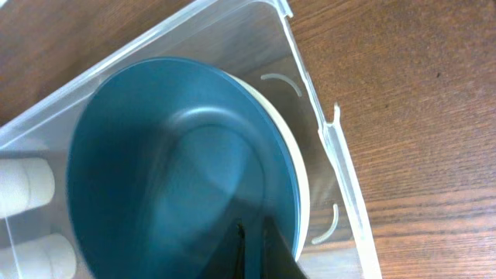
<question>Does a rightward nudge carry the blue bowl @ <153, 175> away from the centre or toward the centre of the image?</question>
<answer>toward the centre</answer>
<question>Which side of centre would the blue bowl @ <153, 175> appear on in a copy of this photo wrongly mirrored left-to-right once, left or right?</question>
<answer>right</answer>
